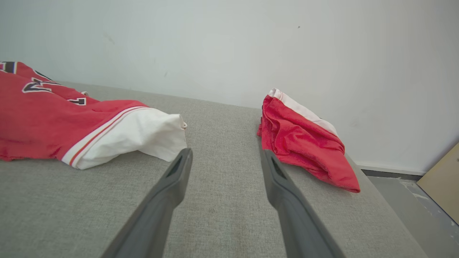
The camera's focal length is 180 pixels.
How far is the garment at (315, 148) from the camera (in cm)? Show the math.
True size ~ 15.9 cm
Edge pixels: (262, 114), (354, 174)
Size in pixels = sqrt((354 - 262)**2 + (174 - 114)**2) = 110 px
Depth = focal length * true size / size in pixels = 180 * 15.9 / 110 = 26.0 cm
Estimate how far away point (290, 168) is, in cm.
27.3
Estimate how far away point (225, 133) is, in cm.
31.5
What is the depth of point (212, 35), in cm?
51.7
